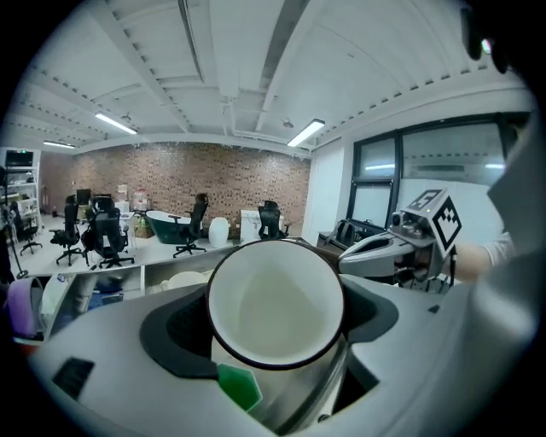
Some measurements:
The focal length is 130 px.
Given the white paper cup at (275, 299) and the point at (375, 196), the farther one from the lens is the point at (375, 196).
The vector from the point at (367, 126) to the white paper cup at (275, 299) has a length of 9.5 feet.
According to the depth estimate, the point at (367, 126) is 5.8 feet from the camera.
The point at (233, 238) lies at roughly 11.2 feet from the camera.
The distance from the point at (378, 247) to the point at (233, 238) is 11.6 feet.
